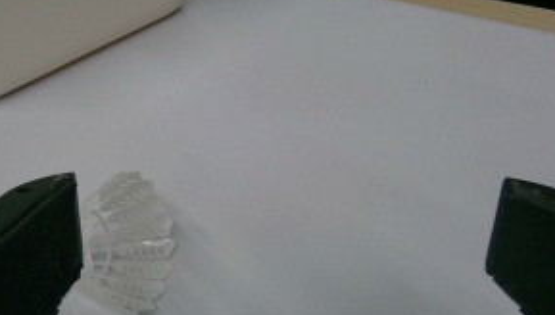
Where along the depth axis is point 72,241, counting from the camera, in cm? 8.1 cm
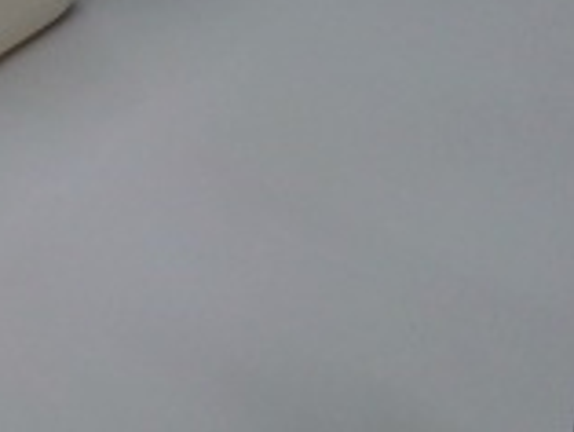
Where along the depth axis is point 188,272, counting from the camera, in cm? 26.0 cm
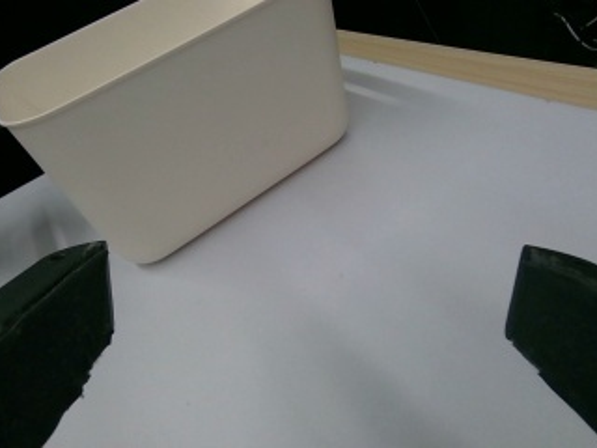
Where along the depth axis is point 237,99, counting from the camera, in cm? 28.6 cm
